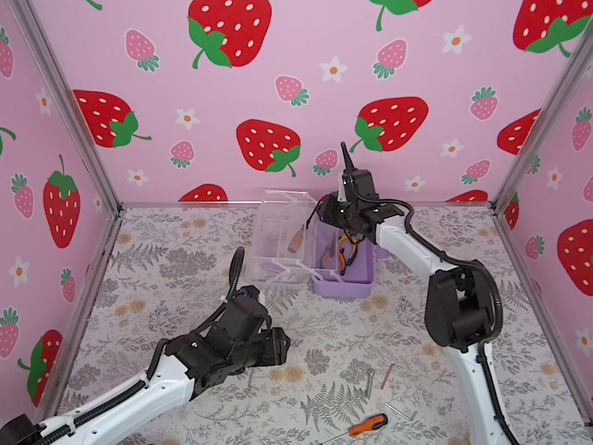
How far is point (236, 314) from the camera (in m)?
0.62
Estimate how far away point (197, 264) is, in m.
1.10
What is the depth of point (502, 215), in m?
1.28
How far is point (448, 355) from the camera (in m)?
0.67
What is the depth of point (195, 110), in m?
1.04
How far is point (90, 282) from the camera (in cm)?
112.3
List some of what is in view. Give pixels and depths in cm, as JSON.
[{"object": "silver hex key", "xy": [392, 407], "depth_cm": 85.7}, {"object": "small orange handled screwdriver", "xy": [382, 419], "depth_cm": 82.5}, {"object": "red hex key", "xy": [384, 382], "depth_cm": 89.4}]
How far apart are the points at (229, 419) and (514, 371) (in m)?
0.64
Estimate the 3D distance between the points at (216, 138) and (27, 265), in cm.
54.9
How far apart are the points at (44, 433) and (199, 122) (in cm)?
82.3
